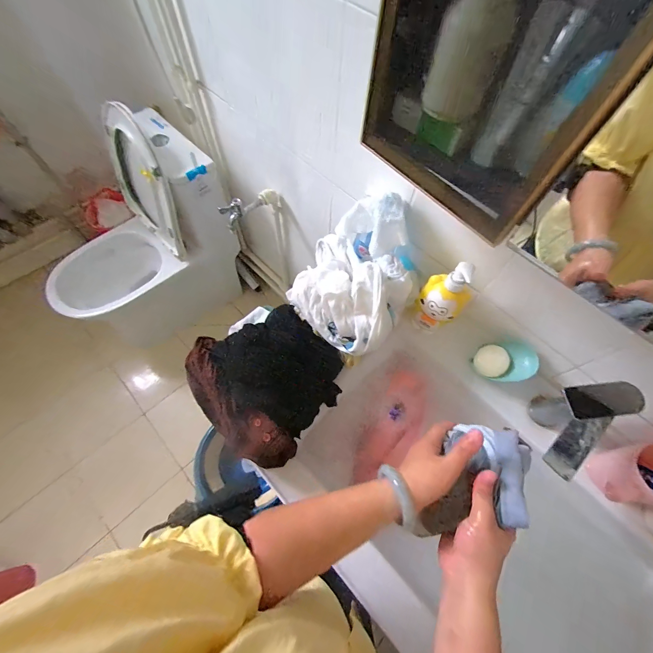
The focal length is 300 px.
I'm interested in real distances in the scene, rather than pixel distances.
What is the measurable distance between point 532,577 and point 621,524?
0.555 ft

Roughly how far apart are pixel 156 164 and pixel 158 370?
0.870m

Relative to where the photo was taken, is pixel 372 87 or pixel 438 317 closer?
pixel 372 87

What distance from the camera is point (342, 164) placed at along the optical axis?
640 millimetres

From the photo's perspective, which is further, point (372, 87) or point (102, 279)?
point (102, 279)

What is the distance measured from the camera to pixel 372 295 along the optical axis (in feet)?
1.600

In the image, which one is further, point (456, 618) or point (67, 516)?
point (67, 516)

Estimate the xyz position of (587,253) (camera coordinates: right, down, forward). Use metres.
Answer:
(0.440, -0.123, 0.514)

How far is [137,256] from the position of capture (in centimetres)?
130.1

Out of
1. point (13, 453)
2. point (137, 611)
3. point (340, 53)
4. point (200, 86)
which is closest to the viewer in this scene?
point (137, 611)

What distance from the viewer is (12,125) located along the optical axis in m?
1.186

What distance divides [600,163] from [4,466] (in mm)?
1885

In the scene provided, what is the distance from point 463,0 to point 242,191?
3.196 ft

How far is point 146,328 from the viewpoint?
1.236 metres

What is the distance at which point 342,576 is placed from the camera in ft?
1.483

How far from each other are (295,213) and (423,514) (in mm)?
797

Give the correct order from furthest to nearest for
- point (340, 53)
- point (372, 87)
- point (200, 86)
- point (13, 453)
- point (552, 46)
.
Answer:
point (13, 453) → point (200, 86) → point (340, 53) → point (372, 87) → point (552, 46)

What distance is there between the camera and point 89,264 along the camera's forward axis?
3.913ft

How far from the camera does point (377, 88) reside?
354 mm

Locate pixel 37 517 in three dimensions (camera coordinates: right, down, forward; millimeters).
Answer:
(-1061, 699, 1119)

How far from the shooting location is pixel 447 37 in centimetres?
30.1

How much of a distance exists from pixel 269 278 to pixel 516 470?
4.372 ft

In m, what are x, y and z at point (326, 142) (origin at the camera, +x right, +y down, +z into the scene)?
(0.001, -0.386, 0.638)
